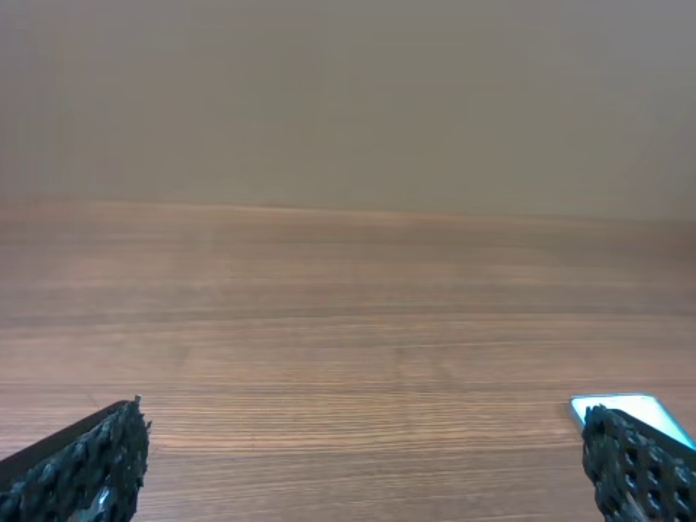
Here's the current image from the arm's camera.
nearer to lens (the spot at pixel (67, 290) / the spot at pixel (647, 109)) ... spot at pixel (67, 290)
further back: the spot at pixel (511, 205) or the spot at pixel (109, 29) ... spot at pixel (511, 205)
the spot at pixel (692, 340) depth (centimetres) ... 42
